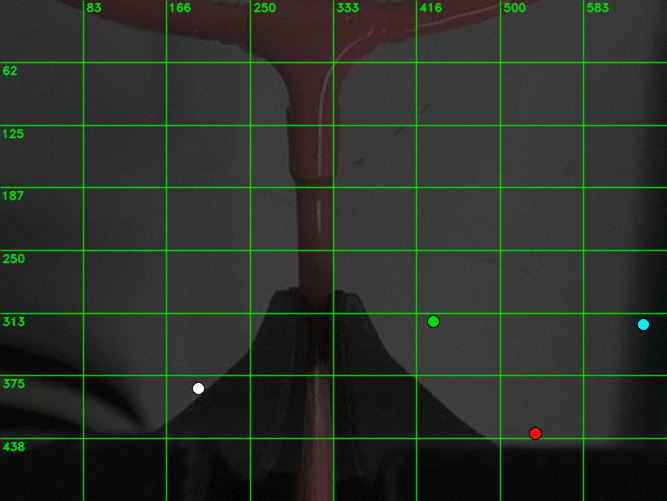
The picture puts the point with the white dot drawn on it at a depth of 211 mm.
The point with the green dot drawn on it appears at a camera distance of 243 mm.
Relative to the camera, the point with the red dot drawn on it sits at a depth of 279 mm.
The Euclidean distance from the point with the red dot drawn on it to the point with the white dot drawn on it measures 137 mm.
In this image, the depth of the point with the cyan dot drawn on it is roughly 289 mm.
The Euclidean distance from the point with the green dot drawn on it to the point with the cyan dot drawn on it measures 100 mm.
